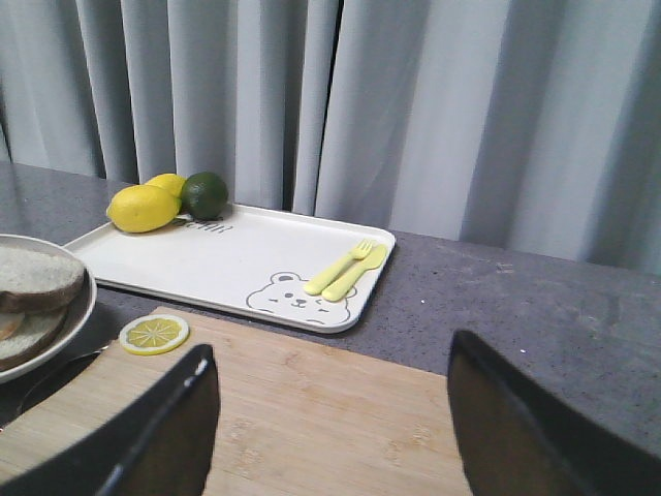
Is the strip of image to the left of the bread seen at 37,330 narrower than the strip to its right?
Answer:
Yes
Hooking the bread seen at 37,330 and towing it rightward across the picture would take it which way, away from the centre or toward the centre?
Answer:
Toward the centre
